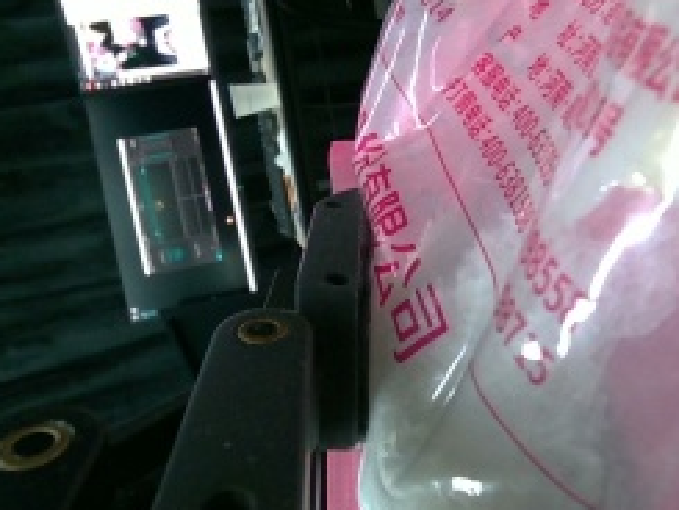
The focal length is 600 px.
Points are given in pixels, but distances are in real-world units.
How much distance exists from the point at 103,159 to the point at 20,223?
1.845 ft

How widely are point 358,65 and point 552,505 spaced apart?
6.429 feet

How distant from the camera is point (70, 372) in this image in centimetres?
221.8

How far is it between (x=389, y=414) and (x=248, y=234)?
1.752 metres

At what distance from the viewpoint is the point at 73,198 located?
2135 millimetres

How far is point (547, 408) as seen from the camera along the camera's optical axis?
0.245 feet

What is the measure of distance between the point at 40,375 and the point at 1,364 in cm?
13.6

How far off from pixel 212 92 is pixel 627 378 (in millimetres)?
1808

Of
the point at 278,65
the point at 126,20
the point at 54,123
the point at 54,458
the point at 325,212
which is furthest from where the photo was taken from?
the point at 54,123

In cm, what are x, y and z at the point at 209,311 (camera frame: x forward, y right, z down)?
(181.3, -37.8, 16.6)

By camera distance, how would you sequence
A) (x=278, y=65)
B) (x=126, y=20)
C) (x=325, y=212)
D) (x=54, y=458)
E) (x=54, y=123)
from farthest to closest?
1. (x=54, y=123)
2. (x=126, y=20)
3. (x=278, y=65)
4. (x=325, y=212)
5. (x=54, y=458)

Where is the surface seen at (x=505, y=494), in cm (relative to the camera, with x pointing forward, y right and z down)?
(7.5, 2.1, 3.0)

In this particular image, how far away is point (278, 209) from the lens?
1698 mm

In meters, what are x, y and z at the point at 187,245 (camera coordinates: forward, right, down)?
(1.814, -0.444, -0.029)

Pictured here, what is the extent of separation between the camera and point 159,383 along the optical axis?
2238mm

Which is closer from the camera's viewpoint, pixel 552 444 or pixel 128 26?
pixel 552 444

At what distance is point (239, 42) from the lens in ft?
6.018

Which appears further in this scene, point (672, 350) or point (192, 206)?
point (192, 206)

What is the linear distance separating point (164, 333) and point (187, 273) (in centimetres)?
47.9

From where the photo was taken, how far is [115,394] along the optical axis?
2.235 metres

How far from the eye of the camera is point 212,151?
5.862 ft

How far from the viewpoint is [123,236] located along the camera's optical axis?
71.52 inches

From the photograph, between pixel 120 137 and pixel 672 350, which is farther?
pixel 120 137
